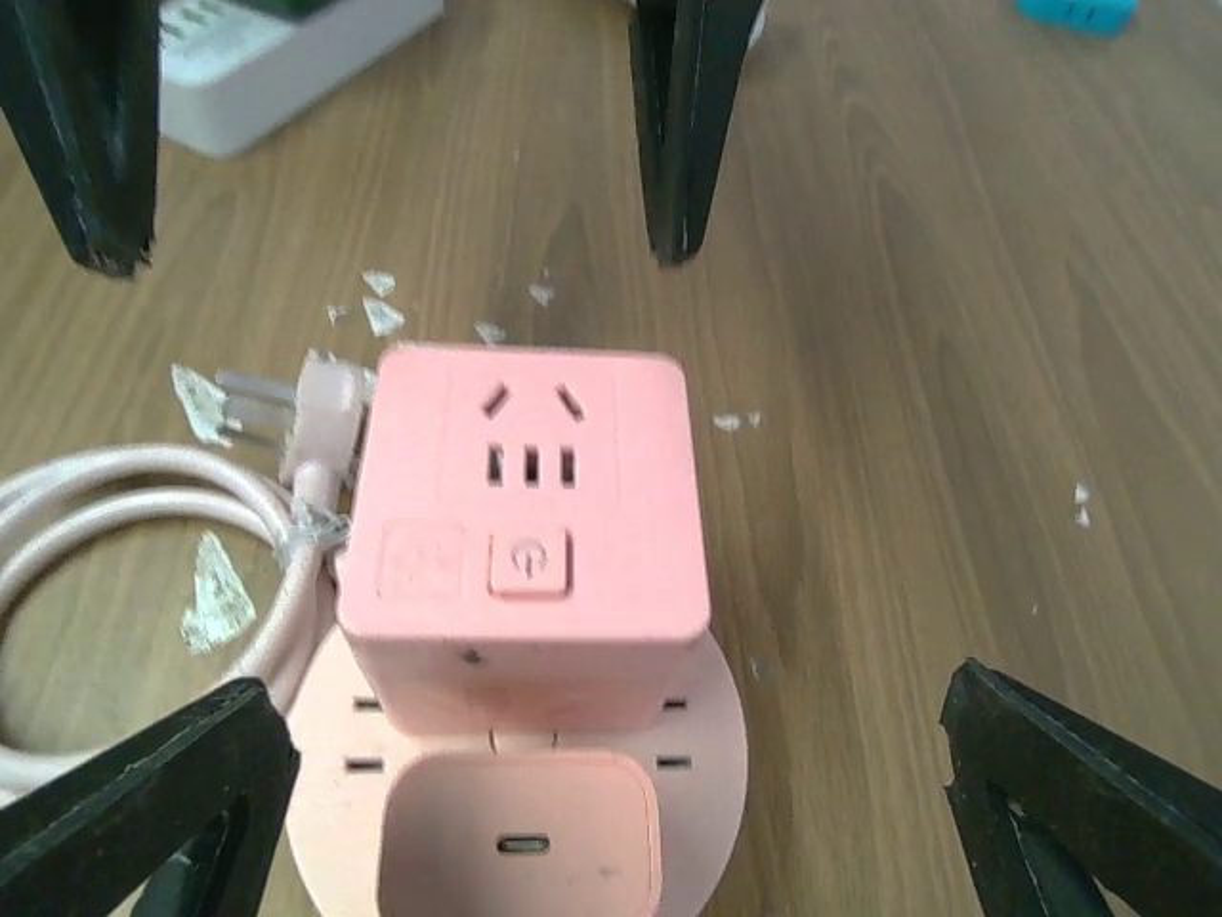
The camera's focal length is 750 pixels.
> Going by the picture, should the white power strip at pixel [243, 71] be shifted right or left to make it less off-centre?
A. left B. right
B
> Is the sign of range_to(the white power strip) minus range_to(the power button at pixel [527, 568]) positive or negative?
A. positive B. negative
A
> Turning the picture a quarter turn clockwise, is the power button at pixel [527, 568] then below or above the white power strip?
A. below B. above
A
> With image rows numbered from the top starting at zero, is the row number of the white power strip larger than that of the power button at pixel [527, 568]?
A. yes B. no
B
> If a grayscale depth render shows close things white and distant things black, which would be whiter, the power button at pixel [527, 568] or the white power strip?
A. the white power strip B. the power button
B
